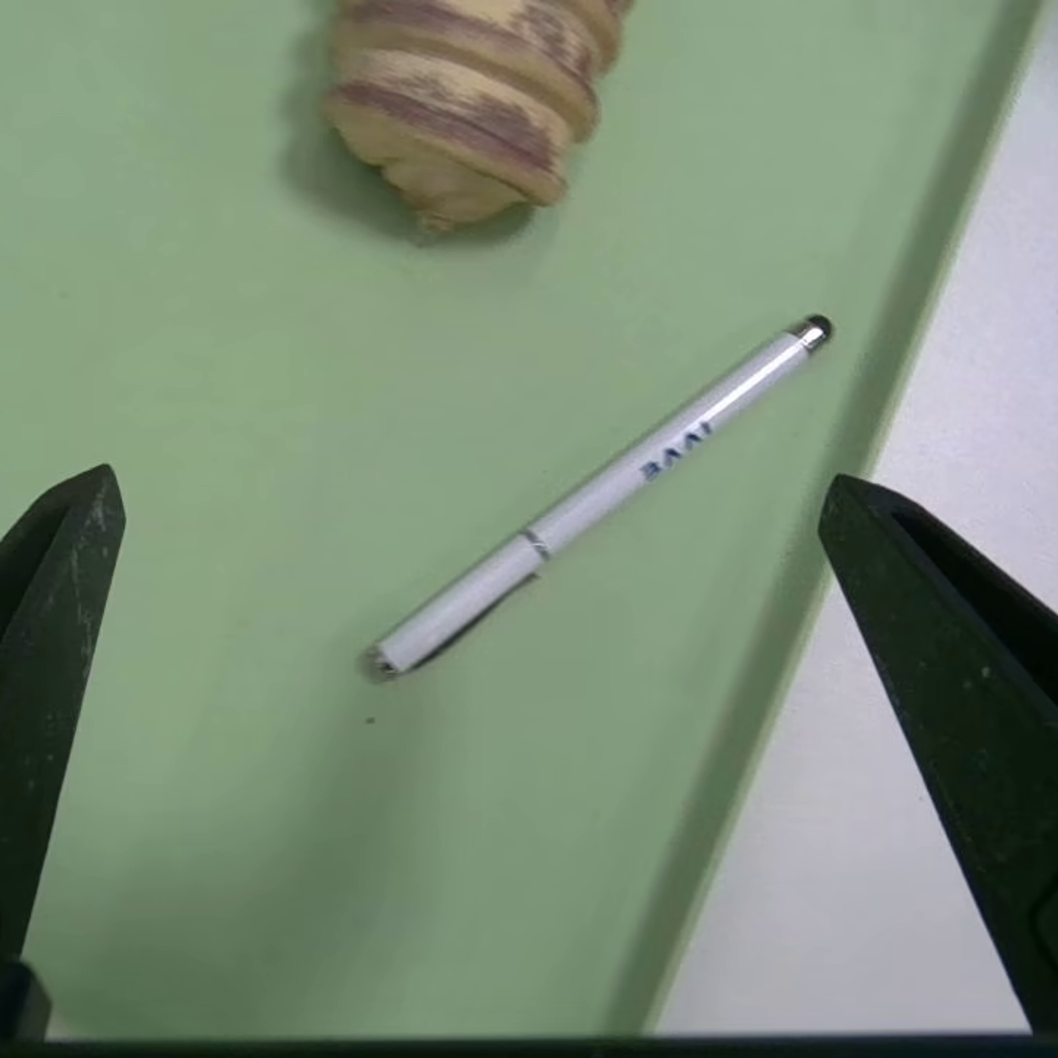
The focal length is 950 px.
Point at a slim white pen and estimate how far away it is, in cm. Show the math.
Location: (460, 604)
Endpoints: (375, 672), (825, 317)
Size in the image = √((825 − 375)² + (672 − 317)²) = 573 px
True size ≈ 14.0 cm
Depth = focal length × true size ÷ size in the image = 950 × 14.0 ÷ 573 = 23.2 cm
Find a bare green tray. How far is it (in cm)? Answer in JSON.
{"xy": [75, 269], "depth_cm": 23.0}
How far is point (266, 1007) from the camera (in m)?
0.222
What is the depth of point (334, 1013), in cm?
22.3
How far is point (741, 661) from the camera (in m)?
0.231
